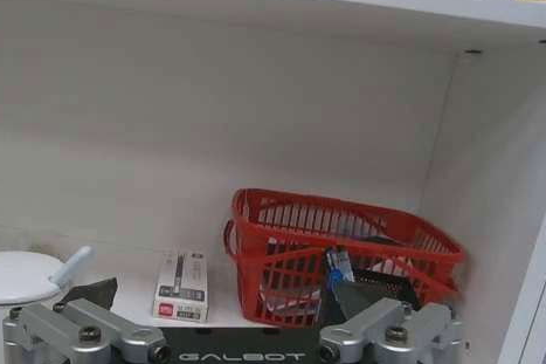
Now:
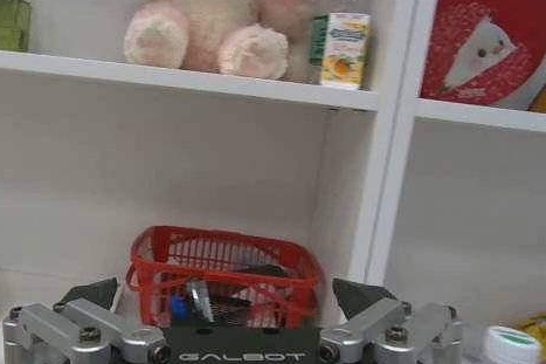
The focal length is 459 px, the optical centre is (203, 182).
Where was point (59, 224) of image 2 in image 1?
[127, 184]
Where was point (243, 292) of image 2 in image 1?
[379, 264]
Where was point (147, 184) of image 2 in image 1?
[234, 139]
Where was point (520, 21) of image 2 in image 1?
out of view
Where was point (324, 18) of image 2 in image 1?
out of view
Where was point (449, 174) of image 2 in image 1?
out of view
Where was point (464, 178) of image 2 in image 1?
out of view
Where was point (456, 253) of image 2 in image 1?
out of view
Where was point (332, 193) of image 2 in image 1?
[478, 152]
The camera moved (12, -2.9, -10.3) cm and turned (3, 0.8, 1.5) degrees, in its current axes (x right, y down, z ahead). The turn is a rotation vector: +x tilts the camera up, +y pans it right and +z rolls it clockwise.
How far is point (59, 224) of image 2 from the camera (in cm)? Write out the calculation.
Match in image 1: (127, 184)
Lens distortion: small
With the camera's turn undone = (127, 184) rotated by (-3, -0.8, -1.5) degrees = (121, 210)
Parallax in x = 121 - 59 = 62 px
Pixels from centre = 121 - 203 = -82 px
Depth = (focal length * move right - pixels from centre * move ahead) / parallax = (459 * 12 - (-82) * (-10.3)) / 62 = (5508 - 844.6) / 62 = 4663.4 / 62 = 75.2 cm
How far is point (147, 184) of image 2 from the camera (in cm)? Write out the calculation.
Match in image 1: (234, 139)
Lens distortion: small
With the camera's turn undone = (234, 139) rotated by (-3, -0.8, -1.5) degrees = (227, 162)
Parallax in x = 227 - 147 = 80 px
Pixels from centre = 227 - 203 = 24 px
Depth = (focal length * move right - pixels from centre * move ahead) / parallax = (459 * 12 - 24 * (-10.3)) / 80 = (5508 - (-247.2)) / 80 = 5755.2 / 80 = 71.9 cm
